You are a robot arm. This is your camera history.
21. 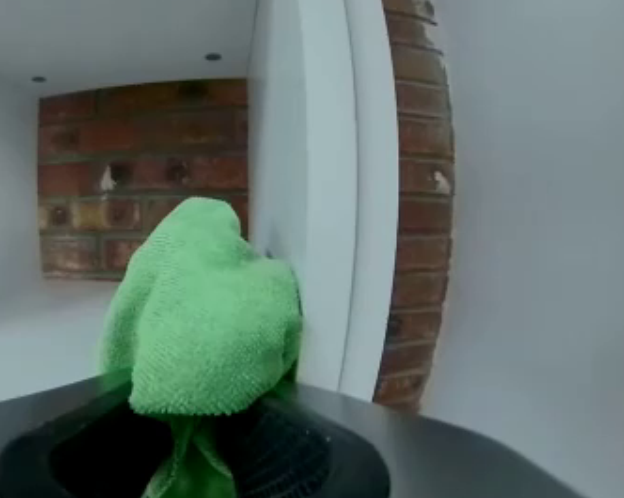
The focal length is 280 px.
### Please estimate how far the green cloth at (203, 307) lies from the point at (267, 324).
about 2.0 cm

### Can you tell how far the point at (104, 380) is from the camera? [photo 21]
about 6.5 cm

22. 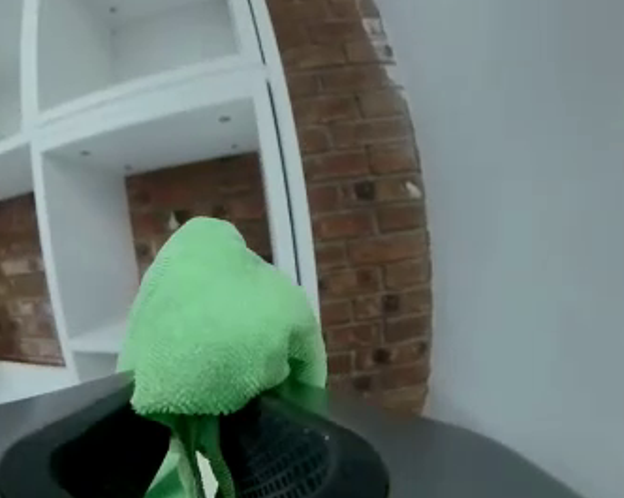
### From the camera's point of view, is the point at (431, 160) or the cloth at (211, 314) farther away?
the point at (431, 160)

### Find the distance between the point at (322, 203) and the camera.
about 59.0 cm

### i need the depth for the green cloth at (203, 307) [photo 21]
about 8.0 cm

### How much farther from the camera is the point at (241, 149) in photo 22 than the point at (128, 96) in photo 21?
13.7 cm

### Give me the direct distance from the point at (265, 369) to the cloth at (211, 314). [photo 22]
about 2.2 cm

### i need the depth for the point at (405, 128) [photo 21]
about 43.7 cm

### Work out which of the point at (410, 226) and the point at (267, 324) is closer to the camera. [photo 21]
the point at (267, 324)

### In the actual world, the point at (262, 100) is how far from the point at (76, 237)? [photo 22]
about 28.8 cm

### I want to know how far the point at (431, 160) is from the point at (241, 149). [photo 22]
about 38.3 cm

